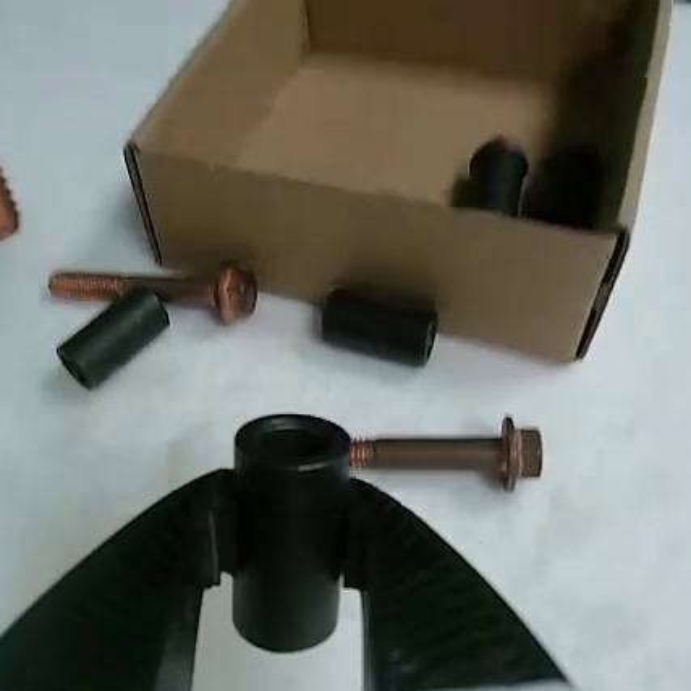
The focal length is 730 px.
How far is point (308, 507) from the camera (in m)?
0.123
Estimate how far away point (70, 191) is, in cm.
29.9
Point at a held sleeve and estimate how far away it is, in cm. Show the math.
Location: (290, 536)
Edge pixels: (284, 653), (295, 415)
Apparent size = √((295 − 284)² + (653 − 415)²) = 238 px
Physical size ≈ 4.4 cm
Depth = focal length × physical size / apparent size = 730 × 4.4 / 238 = 13.5 cm
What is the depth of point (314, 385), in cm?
23.5
